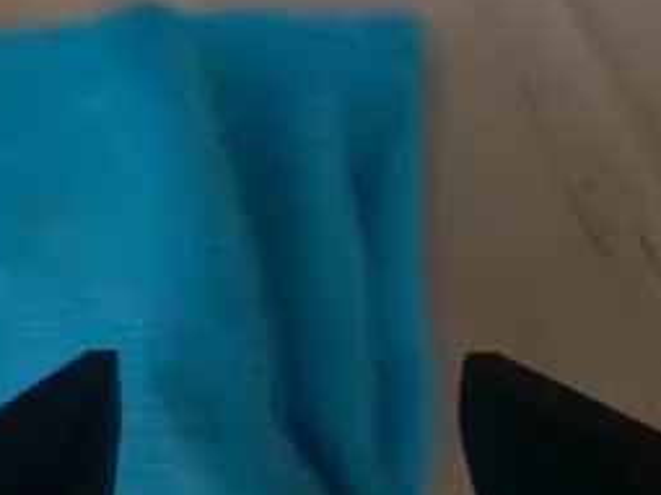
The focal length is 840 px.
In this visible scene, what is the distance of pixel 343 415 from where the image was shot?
5.29 inches

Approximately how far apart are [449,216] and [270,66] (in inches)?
1.42

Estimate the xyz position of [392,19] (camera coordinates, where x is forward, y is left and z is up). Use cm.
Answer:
(12.9, -0.9, 3.5)

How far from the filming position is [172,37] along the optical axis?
129 mm

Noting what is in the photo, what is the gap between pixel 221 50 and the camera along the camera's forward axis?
0.13m

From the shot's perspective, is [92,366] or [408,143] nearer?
[92,366]

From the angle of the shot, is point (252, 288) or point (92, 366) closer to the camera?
point (92, 366)

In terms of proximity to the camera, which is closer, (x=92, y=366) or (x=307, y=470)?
(x=92, y=366)

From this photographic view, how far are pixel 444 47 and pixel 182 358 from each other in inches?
2.46

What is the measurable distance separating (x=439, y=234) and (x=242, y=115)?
3.6 cm

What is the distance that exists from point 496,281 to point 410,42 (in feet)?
0.13

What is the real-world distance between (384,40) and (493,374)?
5.5cm

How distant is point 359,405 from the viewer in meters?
0.13

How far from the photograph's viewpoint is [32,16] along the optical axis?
14.3cm

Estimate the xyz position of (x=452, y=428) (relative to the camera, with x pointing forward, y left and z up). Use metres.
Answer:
(0.139, -0.019, -0.029)

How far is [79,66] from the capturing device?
0.13m

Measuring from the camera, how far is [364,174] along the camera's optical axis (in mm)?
133

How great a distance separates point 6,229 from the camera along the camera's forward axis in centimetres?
13.5

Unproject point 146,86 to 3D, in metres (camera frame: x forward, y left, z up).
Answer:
(0.128, 0.029, 0.025)

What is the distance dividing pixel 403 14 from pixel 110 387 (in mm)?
72

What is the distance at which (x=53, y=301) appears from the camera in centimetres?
13.6
